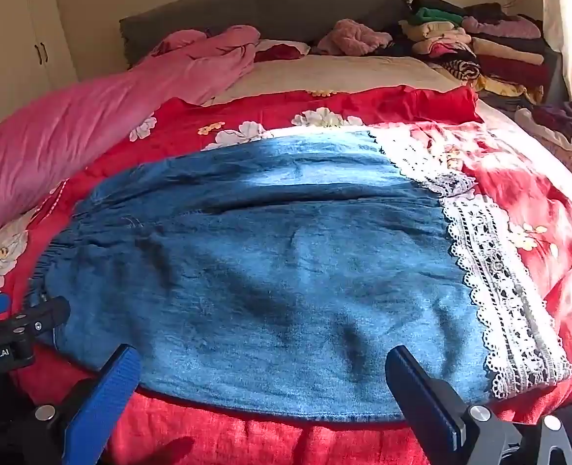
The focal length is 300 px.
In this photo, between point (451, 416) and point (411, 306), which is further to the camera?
point (411, 306)

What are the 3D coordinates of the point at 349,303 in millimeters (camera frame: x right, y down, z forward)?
(46, 50, 211)

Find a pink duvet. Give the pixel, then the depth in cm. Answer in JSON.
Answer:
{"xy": [70, 138], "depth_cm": 51.5}

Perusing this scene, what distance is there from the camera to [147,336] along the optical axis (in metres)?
0.211

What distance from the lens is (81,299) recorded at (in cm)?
23.8

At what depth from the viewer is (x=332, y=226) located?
0.890 ft

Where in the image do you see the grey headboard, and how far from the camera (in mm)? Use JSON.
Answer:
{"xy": [267, 6], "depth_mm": 1650}

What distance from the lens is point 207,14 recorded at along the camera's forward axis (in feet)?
5.589

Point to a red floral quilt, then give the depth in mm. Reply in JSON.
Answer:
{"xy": [267, 458], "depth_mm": 161}

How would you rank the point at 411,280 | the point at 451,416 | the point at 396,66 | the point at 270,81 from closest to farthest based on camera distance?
the point at 451,416
the point at 411,280
the point at 270,81
the point at 396,66

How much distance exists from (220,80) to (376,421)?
1.091 meters

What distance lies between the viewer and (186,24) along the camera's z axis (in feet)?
5.724

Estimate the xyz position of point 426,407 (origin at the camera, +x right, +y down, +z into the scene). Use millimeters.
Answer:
(44, 51, 73)

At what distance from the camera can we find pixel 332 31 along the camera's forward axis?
155.0 cm

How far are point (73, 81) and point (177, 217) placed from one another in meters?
3.062

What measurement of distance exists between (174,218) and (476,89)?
1.730 metres

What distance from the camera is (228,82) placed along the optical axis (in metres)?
1.021

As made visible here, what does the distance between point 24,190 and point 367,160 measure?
0.645 metres

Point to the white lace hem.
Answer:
(498,286)

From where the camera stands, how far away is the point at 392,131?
0.472m

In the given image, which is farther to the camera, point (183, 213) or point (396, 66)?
point (396, 66)
